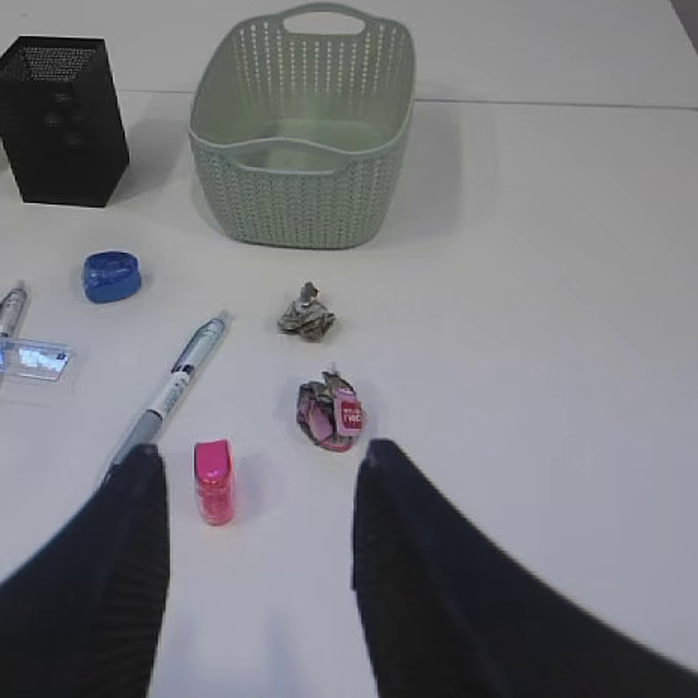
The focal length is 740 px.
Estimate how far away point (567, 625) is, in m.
0.07
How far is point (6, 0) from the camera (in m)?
0.92
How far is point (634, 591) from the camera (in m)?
0.35
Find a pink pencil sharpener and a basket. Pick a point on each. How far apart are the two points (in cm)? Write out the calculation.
Pink pencil sharpener: at (211, 456), depth ≈ 37.8 cm
Basket: at (301, 115), depth ≈ 67.3 cm
Gap across the image ≈ 25.9 cm
Depth gap = 67.3 - 37.8 = 29.5 cm
Straight-line distance = √(gap across the image² + depth gap²) = √(25.9² + 29.5²) = 39.3 cm
